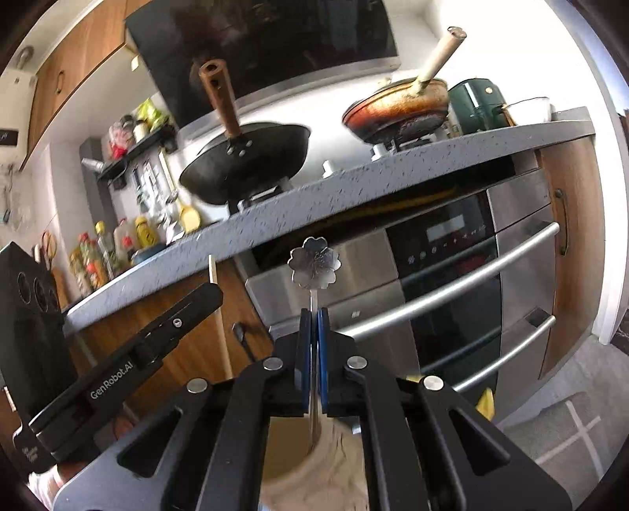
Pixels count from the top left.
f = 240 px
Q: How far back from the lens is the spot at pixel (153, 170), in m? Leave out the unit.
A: 0.758
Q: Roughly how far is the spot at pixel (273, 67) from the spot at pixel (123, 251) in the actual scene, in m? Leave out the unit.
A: 0.857
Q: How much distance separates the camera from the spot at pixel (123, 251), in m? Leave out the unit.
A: 0.702
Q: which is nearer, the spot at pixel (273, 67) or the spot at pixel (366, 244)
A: spot at pixel (366, 244)
